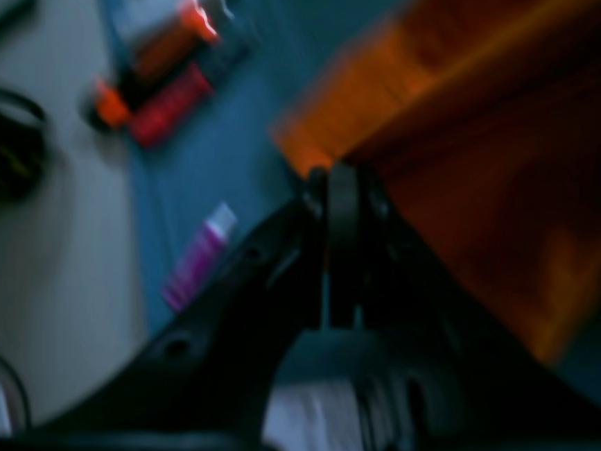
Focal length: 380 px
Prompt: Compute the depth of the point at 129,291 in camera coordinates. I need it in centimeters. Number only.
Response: 32.4

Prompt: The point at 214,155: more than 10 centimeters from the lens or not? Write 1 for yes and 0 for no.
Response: 1

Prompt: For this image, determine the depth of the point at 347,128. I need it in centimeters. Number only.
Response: 23.2

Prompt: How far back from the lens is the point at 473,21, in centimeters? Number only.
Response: 20.9

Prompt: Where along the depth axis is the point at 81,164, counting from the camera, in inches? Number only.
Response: 14.7

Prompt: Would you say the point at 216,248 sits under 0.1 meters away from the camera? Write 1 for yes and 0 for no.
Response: 0

